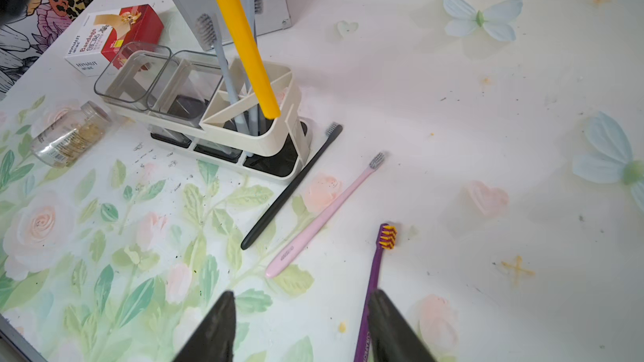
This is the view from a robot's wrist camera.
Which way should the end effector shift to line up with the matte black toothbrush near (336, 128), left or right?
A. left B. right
B. right
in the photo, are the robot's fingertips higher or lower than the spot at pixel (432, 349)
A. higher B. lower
A. higher
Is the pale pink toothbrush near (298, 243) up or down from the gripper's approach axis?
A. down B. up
A. down
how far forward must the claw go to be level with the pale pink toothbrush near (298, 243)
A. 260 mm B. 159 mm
B. 159 mm
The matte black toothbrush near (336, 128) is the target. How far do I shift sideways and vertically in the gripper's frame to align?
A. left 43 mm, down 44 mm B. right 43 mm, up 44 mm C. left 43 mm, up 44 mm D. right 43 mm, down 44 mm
D. right 43 mm, down 44 mm
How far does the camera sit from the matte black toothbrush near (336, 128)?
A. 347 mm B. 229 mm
A. 347 mm
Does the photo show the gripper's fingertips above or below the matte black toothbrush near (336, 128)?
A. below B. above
A. below
